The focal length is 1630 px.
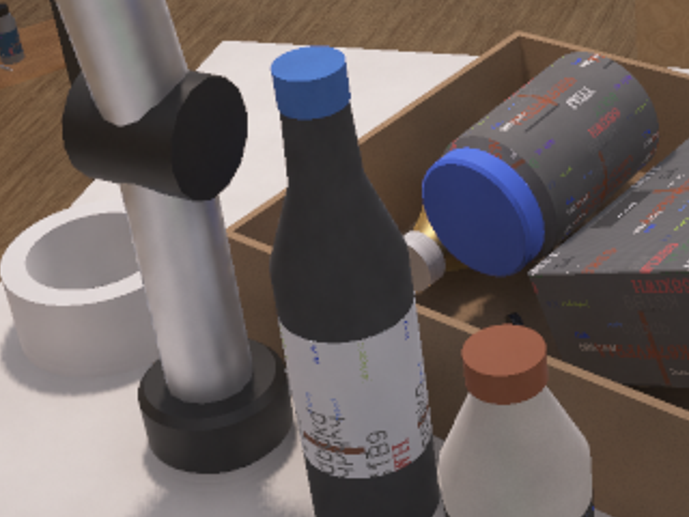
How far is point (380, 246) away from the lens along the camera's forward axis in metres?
0.674

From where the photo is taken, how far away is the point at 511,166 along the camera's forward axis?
2.654ft

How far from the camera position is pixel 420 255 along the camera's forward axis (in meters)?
0.864

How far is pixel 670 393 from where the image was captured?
0.803 m

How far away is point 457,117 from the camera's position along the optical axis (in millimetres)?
964

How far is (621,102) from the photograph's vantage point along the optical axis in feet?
2.784

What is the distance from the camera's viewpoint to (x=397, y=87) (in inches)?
43.82

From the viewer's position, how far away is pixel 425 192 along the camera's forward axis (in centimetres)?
84.1

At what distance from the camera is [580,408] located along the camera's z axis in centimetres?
71.9
